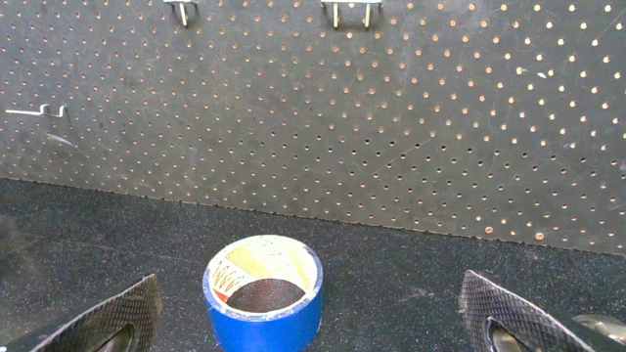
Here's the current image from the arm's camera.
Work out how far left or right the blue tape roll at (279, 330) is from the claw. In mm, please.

left: 24mm

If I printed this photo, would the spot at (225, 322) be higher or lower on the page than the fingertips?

lower

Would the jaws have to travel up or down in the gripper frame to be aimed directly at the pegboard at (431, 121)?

down

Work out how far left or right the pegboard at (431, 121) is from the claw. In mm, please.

right: 115mm

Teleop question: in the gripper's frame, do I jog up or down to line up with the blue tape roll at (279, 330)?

down

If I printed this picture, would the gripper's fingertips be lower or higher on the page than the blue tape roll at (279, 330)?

higher

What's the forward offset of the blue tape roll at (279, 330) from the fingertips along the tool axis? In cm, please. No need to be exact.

7cm

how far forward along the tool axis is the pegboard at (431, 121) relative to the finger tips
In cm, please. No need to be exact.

24cm

